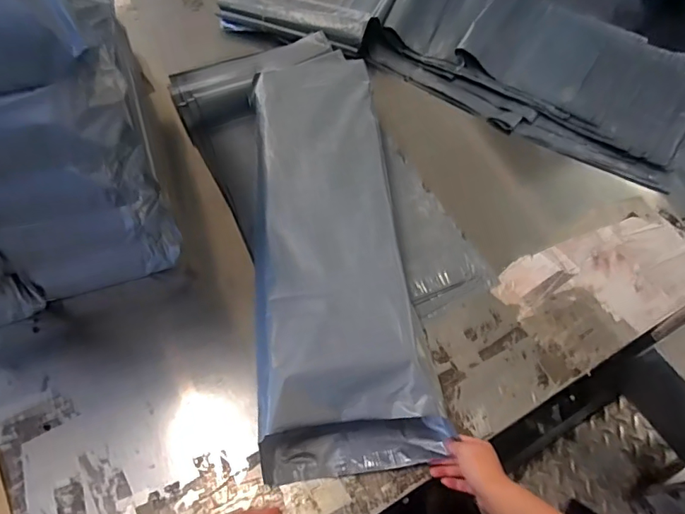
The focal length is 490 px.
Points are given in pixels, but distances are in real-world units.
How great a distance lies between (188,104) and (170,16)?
1.237ft

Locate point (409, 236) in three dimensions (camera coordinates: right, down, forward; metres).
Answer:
(0.120, -0.036, 0.878)

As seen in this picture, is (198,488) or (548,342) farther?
(548,342)

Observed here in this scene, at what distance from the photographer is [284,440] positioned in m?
0.724

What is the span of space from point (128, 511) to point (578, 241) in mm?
864

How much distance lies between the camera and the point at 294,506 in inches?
27.01

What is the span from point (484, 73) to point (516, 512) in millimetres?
887

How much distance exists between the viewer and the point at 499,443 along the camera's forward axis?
1531 mm

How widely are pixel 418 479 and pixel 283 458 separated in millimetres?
197

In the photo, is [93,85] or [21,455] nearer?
[93,85]

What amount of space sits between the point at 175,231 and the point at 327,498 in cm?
47.9

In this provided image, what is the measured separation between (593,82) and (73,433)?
1.195m

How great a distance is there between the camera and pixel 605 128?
3.414 ft

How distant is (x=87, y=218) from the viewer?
69.9 cm

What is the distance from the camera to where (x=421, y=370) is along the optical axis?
69.0cm

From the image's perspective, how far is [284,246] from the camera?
29.47 inches

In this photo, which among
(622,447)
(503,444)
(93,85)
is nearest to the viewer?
(93,85)

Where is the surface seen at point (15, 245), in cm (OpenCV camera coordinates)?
(-46.3, -1.7, 70.0)

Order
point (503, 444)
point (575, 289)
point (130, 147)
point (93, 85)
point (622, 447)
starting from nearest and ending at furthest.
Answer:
1. point (93, 85)
2. point (130, 147)
3. point (575, 289)
4. point (622, 447)
5. point (503, 444)

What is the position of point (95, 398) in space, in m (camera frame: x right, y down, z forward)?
(-0.380, 0.218, 0.759)

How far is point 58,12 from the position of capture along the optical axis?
0.435 meters

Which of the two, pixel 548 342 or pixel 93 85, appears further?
pixel 548 342

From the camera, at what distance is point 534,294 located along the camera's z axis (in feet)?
2.817
